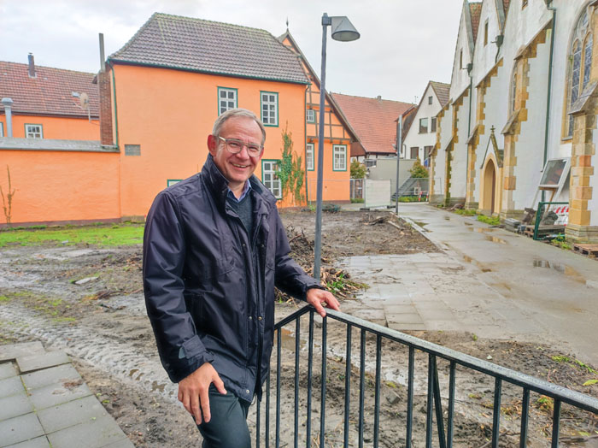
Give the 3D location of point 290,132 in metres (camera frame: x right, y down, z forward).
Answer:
(-0.49, -5.52, 25.34)

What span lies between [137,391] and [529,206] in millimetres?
16707

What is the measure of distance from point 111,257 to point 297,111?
1735cm

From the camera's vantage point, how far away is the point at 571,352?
4695mm

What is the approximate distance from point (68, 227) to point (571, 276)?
1922 centimetres

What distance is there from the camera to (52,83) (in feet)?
100

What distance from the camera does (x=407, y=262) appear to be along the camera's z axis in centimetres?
1016

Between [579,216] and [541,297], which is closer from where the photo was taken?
[541,297]

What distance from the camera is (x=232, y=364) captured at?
2002 mm

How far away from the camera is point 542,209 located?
13.1m

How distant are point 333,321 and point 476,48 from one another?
2422 cm

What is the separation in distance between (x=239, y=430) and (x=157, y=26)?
82.3 feet

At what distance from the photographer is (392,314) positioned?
6152 millimetres

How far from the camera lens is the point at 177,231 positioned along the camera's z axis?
6.22ft

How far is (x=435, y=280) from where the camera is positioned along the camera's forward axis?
8.30m

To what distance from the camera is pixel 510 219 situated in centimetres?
1595

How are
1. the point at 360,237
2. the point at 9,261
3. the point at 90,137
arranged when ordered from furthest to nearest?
the point at 90,137 → the point at 360,237 → the point at 9,261

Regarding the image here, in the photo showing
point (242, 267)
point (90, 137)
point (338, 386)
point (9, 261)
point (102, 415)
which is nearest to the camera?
point (242, 267)

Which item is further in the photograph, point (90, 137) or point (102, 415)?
point (90, 137)

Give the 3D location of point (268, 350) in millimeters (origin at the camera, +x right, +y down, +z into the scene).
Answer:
(-159, 663, 2205)

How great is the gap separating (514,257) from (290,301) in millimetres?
6551

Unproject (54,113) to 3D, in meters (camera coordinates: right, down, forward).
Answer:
(-16.75, -7.57, 28.86)

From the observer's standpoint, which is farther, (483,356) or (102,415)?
(483,356)
